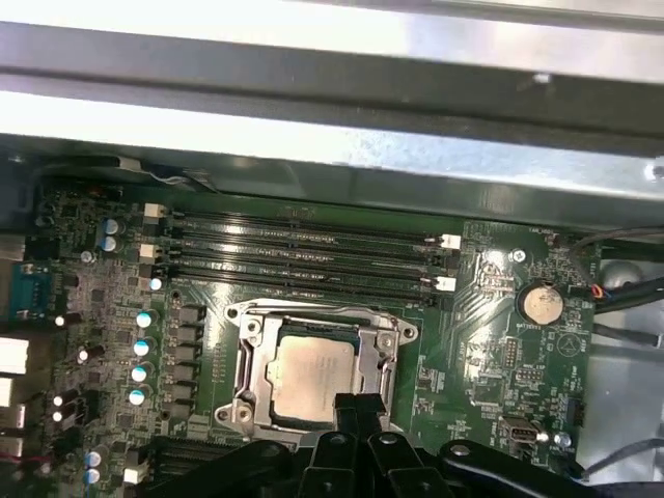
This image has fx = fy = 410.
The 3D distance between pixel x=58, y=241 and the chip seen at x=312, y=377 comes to 16 centimeters.
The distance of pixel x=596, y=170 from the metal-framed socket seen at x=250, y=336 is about 18 centimeters.
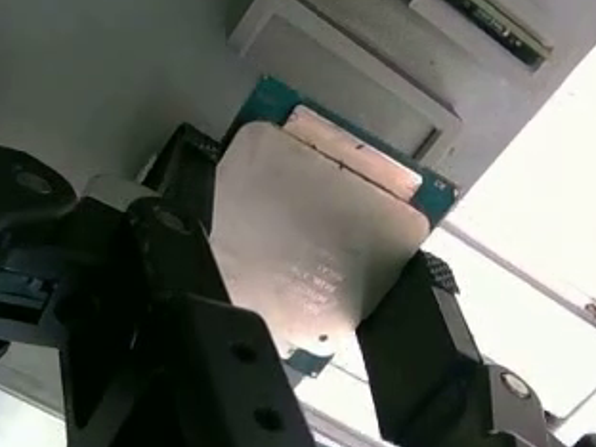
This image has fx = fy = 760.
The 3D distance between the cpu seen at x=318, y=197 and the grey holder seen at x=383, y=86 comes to 4 centimeters.
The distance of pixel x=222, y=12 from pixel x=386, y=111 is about 5 centimeters.
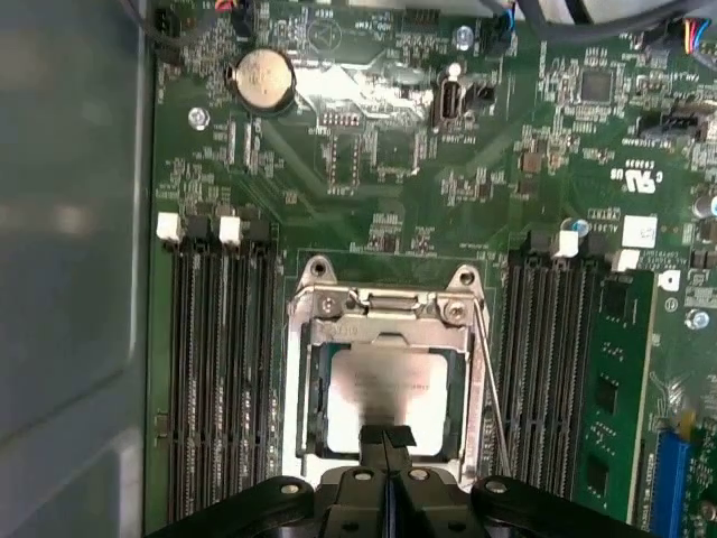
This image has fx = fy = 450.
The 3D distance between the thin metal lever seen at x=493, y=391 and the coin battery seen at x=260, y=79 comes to 15 centimeters.
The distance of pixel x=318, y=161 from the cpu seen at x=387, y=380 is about 9 centimeters.
